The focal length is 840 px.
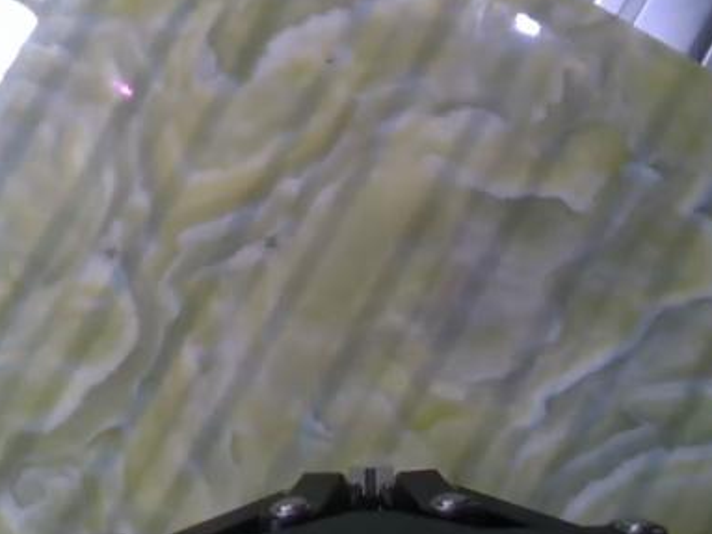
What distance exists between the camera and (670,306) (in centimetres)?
42.2

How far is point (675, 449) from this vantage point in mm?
421

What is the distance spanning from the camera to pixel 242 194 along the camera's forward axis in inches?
17.11

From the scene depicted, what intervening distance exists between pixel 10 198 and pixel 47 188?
20 mm

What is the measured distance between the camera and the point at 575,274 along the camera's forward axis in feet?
1.39

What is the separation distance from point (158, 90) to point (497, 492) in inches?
10.60

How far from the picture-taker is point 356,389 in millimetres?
431

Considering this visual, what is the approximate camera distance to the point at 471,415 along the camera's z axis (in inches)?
16.83

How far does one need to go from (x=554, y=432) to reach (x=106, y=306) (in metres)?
0.24

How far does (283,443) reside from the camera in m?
0.43

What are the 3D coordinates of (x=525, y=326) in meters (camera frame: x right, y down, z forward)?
(0.086, 0.030, 0.426)

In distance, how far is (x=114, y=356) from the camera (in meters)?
0.44

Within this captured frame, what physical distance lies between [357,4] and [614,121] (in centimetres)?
14.5

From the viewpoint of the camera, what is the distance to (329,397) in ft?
1.42

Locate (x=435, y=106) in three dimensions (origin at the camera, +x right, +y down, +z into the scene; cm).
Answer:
(4.1, -8.2, 43.0)

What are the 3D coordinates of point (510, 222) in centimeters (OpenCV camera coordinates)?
(7.9, -2.3, 42.7)

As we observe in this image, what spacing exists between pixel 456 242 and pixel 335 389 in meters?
0.10
